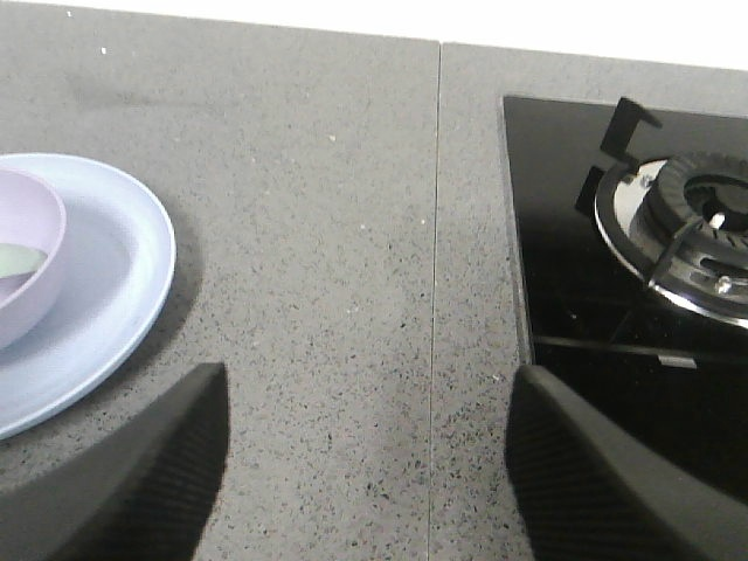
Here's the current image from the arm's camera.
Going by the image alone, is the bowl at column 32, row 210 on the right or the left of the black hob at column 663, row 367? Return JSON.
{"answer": "left"}
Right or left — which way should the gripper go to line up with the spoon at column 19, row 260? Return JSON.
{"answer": "left"}
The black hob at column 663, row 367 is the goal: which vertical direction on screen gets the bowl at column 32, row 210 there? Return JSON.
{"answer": "down"}
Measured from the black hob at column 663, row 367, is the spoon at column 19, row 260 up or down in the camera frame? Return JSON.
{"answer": "up"}
